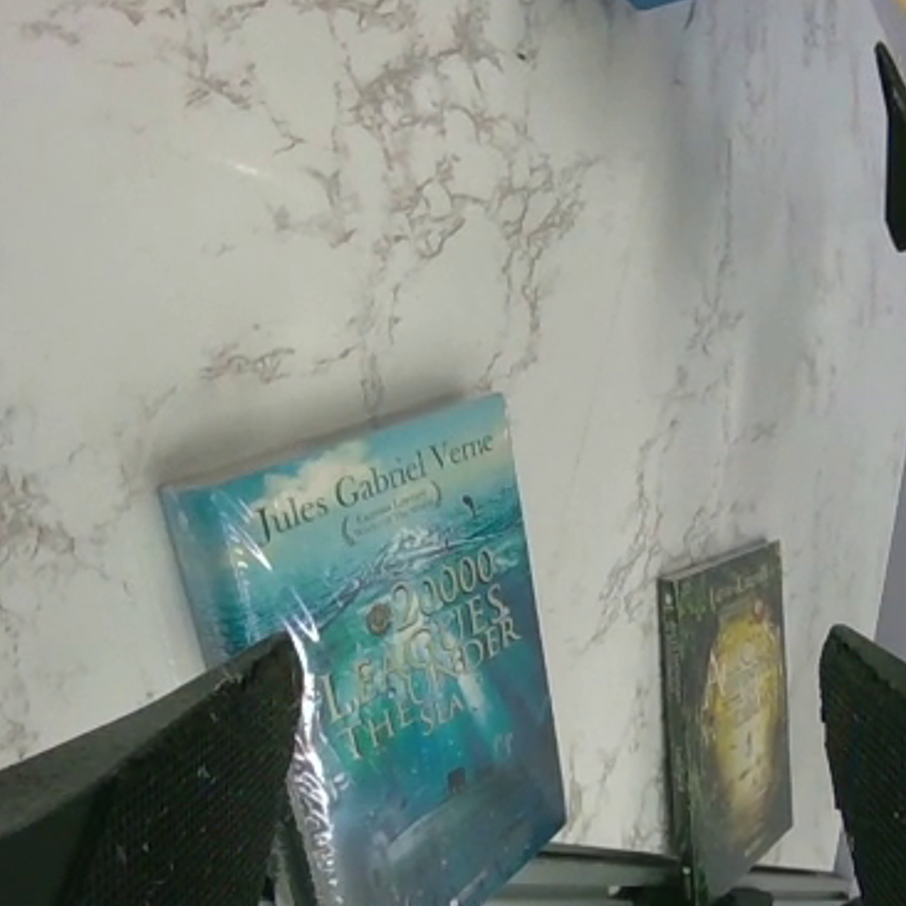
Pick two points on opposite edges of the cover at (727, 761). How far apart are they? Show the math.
Real size: about 21.7 cm
Endpoints: (718, 560), (733, 884)
Size in the image = sqrt((733 - 718)^2 + (884 - 560)^2) = 324 px
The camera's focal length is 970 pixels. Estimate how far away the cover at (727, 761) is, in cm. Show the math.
Depth = focal length * real size / size in the image = 970 * 21.7 / 324 = 65.0 cm
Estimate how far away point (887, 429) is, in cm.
90.6
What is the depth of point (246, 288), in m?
0.34
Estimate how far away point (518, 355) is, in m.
0.47
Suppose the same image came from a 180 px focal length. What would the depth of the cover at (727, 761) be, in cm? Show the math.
Depth = focal length * real size / size in the image = 180 * 21.7 / 324 = 12.1 cm
